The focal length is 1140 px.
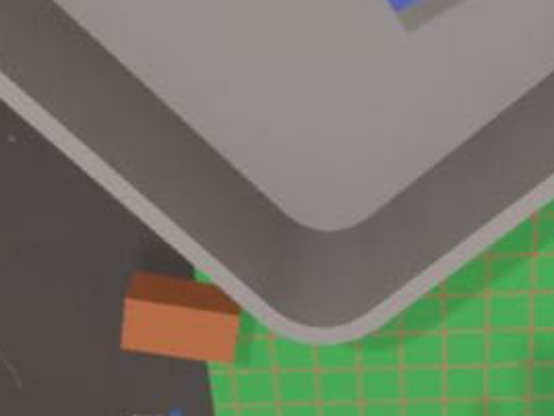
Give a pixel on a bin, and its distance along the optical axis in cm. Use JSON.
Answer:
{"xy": [253, 17], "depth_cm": 33.3}

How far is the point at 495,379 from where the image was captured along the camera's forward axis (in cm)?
39.5

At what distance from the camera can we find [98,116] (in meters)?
0.31

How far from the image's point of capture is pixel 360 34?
0.33 metres

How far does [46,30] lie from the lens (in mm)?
321
